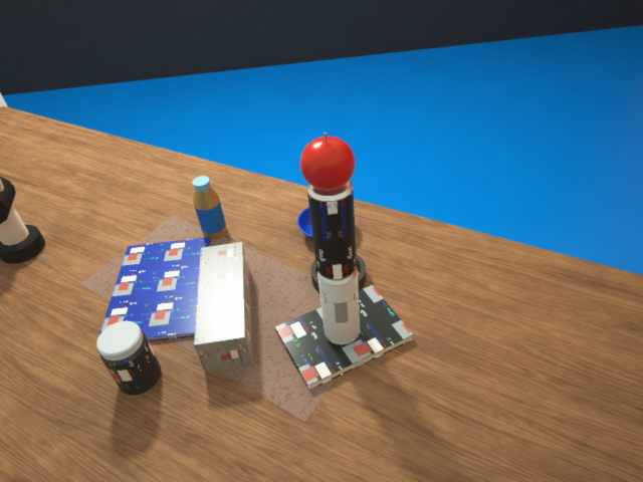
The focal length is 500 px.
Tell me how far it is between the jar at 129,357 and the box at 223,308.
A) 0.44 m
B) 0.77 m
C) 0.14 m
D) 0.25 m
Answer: C
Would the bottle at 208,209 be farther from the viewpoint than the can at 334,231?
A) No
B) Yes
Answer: B
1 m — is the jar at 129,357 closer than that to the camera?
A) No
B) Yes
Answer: B
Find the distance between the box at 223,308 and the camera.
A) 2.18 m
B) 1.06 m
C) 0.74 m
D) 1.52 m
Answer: C
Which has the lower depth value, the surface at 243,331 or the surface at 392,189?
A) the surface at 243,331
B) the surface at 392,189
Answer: A
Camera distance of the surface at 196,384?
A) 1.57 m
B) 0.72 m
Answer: B
